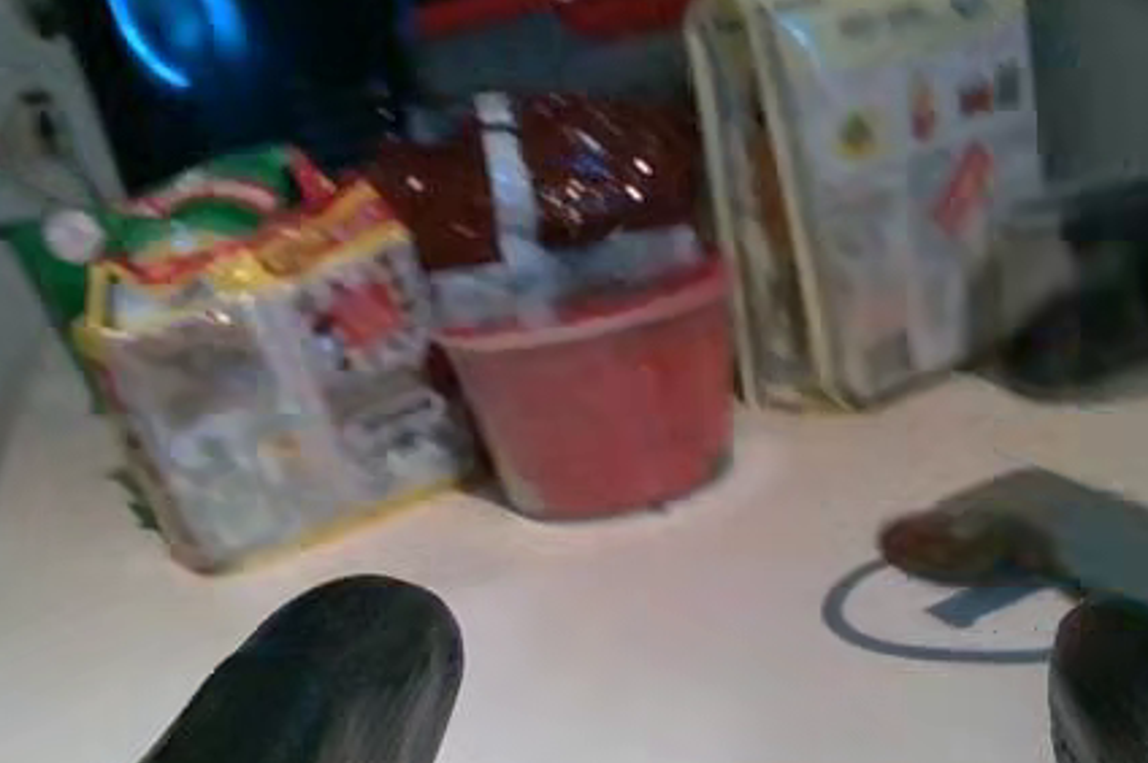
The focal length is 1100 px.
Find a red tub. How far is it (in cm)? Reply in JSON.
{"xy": [602, 407], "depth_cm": 43.0}
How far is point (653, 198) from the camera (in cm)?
51.5
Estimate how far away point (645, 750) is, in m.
0.296
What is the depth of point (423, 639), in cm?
9.5
